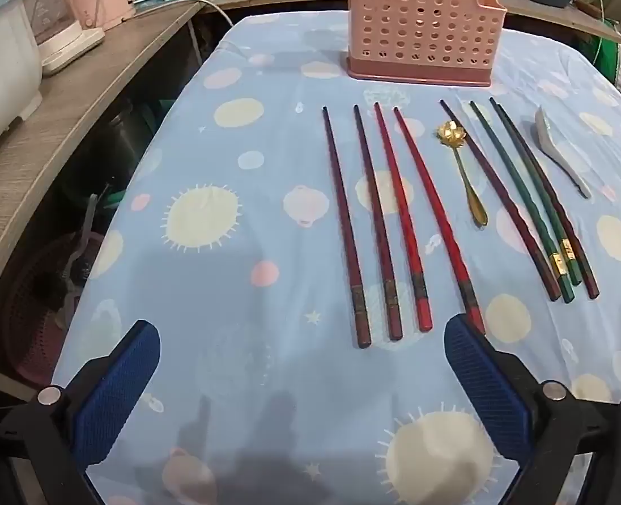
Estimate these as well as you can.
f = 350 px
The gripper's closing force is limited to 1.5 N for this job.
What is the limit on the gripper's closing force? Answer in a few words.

1.5 N

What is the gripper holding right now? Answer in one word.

Nothing

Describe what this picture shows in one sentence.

A two-fingered gripper is open over a table with a light blue patterned cloth, where chopsticks, a gold spoon and another utensil lie in front of a pink perforated basket.

Estimate the distance from the camera to the spot at (524, 385). In centimeters, please. Just the number.

7.1

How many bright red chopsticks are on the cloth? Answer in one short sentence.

There are two bright red chopsticks.

